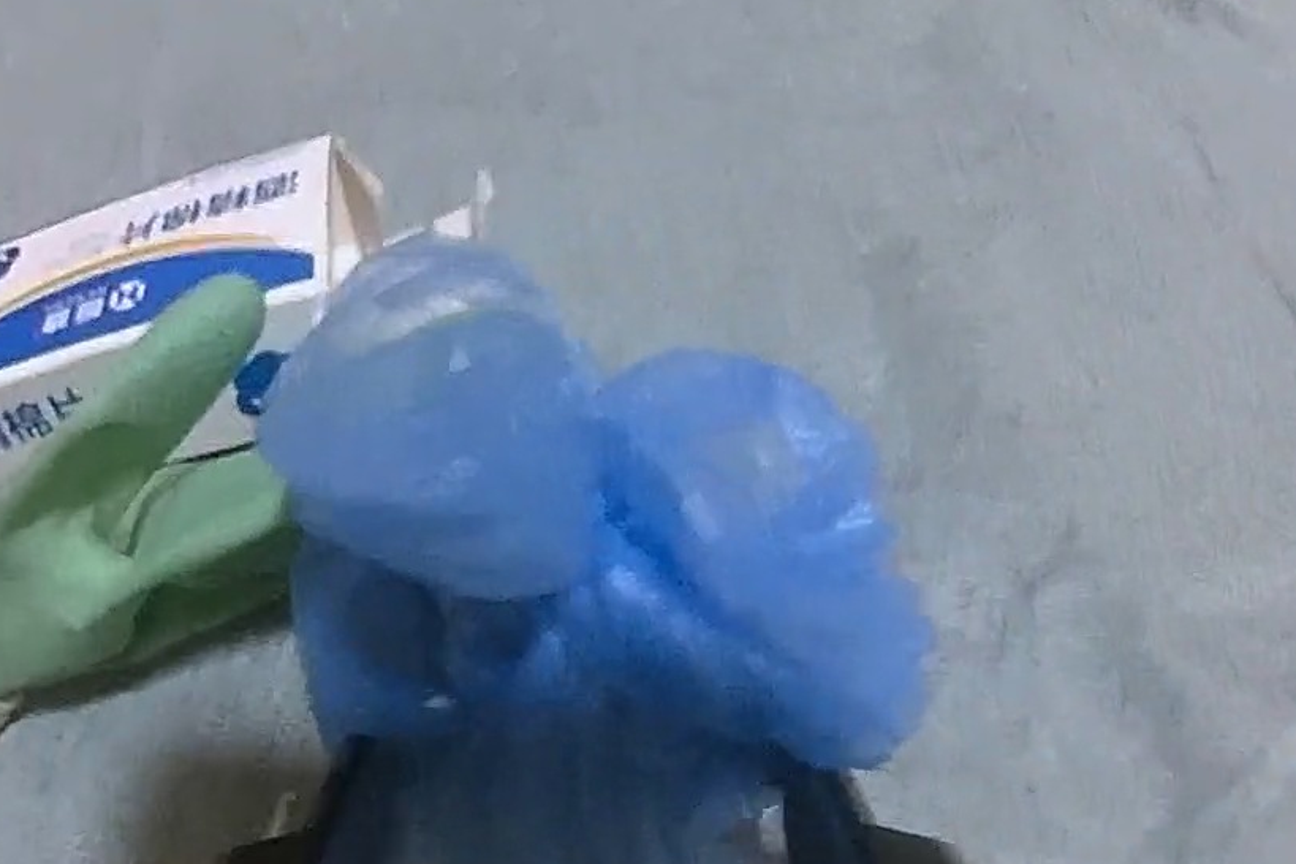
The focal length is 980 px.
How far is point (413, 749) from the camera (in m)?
0.11
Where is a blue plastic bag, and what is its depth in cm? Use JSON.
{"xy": [598, 600], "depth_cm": 9.8}
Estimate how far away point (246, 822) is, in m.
0.15
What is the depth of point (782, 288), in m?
0.20
